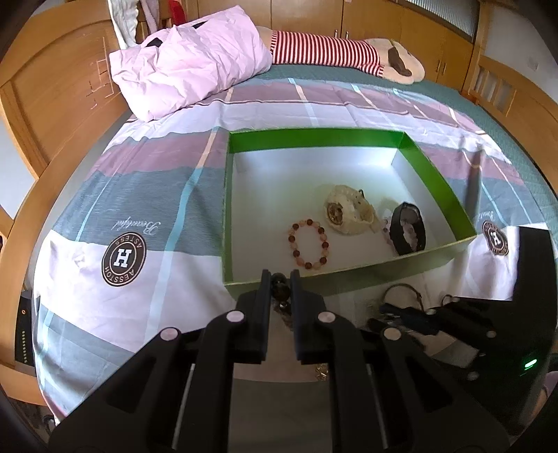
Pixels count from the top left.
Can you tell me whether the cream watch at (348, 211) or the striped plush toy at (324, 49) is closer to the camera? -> the cream watch
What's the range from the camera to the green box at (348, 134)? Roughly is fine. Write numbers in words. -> twenty-eight centimetres
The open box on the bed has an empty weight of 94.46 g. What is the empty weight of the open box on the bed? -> Its empty weight is 94.46 g.
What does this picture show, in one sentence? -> It shows a black gripper in front of an open box of small accessories on a bed.
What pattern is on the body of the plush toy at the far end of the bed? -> It has red and white stripes.
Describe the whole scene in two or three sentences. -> An open box with a green rim sits on a bed and holds a beaded bracelet and a few other small items. A pale pink pillow and a striped plush toy lie at the far end of the bed, near wooden furniture. Black gripper parts reach in from the bottom of the view, and more small items lie on the bedding in front of the box.
